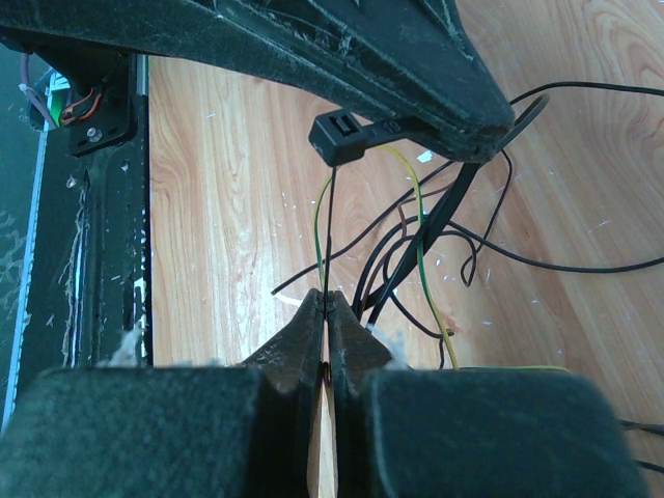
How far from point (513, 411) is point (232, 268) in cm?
27.7

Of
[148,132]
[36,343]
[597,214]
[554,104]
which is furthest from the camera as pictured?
[148,132]

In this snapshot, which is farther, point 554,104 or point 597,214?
point 554,104

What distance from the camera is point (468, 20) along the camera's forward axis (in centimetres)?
31.3

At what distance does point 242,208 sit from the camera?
1.024 ft

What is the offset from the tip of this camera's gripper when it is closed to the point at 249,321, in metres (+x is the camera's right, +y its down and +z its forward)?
(-0.048, 0.032, 0.128)

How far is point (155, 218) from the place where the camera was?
335 mm

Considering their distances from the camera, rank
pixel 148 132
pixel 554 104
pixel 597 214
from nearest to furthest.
pixel 597 214
pixel 554 104
pixel 148 132

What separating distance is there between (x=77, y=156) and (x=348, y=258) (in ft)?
0.98

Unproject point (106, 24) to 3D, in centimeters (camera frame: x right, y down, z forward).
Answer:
(-5.2, -5.2, 9.3)

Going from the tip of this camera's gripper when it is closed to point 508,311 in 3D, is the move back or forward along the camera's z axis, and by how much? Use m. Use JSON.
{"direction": "forward", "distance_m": 0.083}

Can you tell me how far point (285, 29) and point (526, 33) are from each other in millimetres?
284

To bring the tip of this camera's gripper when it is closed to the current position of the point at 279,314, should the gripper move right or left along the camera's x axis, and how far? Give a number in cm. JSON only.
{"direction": "left", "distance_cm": 2.7}

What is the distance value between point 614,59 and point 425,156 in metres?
0.14

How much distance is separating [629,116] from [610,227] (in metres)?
0.08

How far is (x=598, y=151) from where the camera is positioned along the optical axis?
0.25 m

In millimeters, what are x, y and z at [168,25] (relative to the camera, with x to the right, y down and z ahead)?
(-37, -51, 91)

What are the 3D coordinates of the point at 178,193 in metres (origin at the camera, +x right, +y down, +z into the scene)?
(-0.125, -0.044, 0.336)

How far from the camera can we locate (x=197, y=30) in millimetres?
90

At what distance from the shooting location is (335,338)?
97 millimetres

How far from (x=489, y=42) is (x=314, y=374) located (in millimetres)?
311

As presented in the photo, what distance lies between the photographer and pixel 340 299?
13.4 cm

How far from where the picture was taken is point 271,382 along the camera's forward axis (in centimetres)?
3.9

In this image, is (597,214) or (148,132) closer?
(597,214)

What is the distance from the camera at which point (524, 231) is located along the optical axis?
0.24m

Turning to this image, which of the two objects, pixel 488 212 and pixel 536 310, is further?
pixel 488 212

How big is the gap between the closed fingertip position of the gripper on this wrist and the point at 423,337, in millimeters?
116
